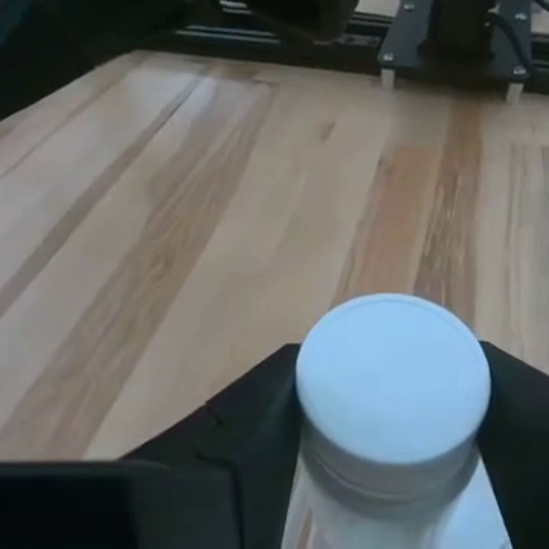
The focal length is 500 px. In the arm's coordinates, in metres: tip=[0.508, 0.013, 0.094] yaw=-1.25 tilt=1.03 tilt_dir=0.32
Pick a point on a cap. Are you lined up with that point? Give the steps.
Cap: at (314, 473)
Going straight down, the gripper lands at: (385, 362)
Gap right in the image ≈ -0.014 m
Gap up in the image ≈ -0.024 m
Image right, in the arm's axes = (cos(yaw), sin(yaw)) = (cos(-1.25), sin(-1.25)) = (0.315, -0.949)
Image up, in the arm's axes = (-sin(yaw), cos(yaw)) = (0.949, 0.315)
Move = gap right × image right + gap up × image up = -0.014 × (0.315, -0.949) + (-0.024) × (0.949, 0.315) = (-0.027, 0.006) m
Goal = tip + move = (0.508, 0.013) + (-0.027, 0.006) = (0.481, 0.019) m
Length of the move = √((-0.027)² + 0.006²) = 0.028 m
Lined up (within 0.02 m)? 0.028 ≥ 0.02, so no
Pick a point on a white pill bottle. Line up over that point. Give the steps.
White pill bottle: at (391, 383)
Going straight down, the gripper lands at: (385, 362)
Gap right in the image ≈ -0.001 m
Gap up in the image ≈ -0.013 m
Image right, in the arm's axes = (cos(yaw), sin(yaw)) = (cos(-1.25), sin(-1.25)) = (0.315, -0.949)
Image up, in the arm's axes = (-sin(yaw), cos(yaw)) = (0.949, 0.315)
Move = gap right × image right + gap up × image up = -0.001 × (0.315, -0.949) + (-0.013) × (0.949, 0.315) = (-0.013, -0.003) m
Goal = tip + move = (0.508, 0.013) + (-0.013, -0.003) = (0.495, 0.010) m
Length of the move = √((-0.013)² + (-0.003)²) = 0.013 m
Lined up already (within 0.02 m)? 0.013 < 0.02, so yes
